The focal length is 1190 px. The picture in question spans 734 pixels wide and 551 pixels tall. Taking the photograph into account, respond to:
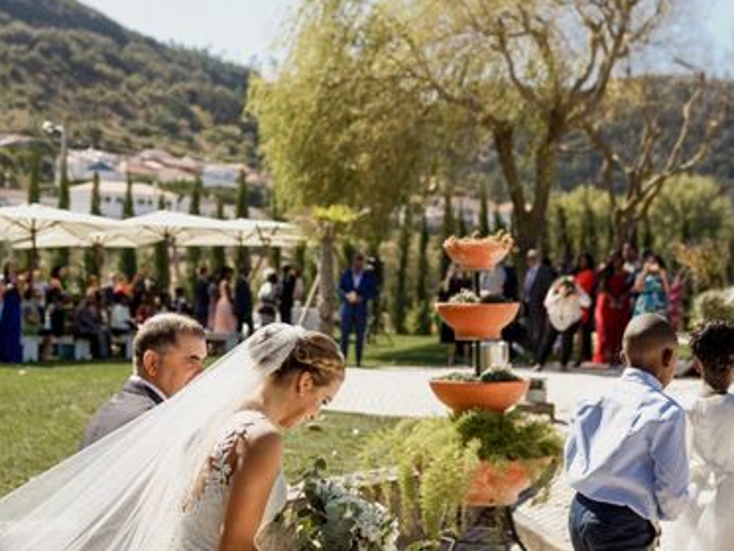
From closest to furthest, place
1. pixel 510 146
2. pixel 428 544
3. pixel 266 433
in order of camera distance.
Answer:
pixel 266 433, pixel 428 544, pixel 510 146

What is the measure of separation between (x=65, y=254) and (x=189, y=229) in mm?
22134

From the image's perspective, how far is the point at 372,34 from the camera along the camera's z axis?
26.3 metres

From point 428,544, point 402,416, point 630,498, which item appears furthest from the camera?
point 402,416

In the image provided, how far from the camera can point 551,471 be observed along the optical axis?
7.38m

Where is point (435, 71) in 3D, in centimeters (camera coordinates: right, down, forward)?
(149, -443, 2586)

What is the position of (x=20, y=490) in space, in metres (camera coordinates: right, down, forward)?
(-1.27, 0.79, 4.33)

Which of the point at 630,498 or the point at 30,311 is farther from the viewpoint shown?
the point at 30,311

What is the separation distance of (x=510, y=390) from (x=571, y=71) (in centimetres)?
1986

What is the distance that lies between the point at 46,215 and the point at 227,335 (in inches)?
168

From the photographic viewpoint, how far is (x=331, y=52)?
26380 mm

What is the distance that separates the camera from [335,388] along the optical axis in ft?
12.0

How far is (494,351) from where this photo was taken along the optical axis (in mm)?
8074

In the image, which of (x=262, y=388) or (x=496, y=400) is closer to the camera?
(x=262, y=388)

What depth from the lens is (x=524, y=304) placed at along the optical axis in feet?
66.7

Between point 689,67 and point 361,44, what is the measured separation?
7439 millimetres

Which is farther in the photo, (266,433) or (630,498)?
(630,498)

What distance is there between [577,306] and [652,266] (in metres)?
1.45

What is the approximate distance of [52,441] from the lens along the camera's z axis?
10711 mm

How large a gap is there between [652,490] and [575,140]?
27.0 metres

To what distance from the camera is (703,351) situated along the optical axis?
17.3 feet

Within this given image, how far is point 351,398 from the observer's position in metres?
15.4

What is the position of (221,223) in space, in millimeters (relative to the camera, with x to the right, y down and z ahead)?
(-3028, -1084, 24576)
